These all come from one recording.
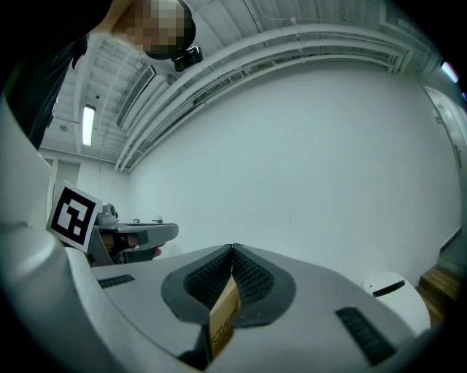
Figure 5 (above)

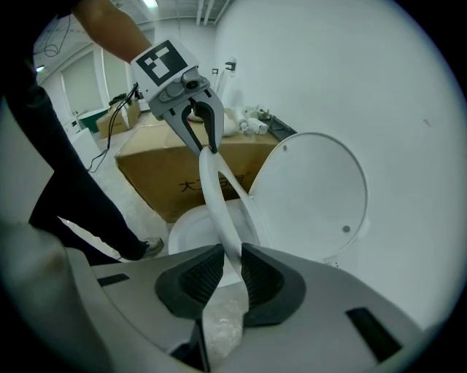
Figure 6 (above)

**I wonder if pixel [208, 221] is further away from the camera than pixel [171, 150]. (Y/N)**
Y

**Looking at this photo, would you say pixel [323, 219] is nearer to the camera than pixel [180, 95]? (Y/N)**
N

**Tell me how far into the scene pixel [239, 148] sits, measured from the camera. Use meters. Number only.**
0.45

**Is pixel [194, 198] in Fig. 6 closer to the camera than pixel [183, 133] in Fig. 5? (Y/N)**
Y

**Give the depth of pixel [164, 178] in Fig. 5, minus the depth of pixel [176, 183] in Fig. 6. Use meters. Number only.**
1.03

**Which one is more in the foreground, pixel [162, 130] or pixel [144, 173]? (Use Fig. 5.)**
pixel [162, 130]

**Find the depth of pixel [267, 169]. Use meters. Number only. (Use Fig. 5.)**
0.86

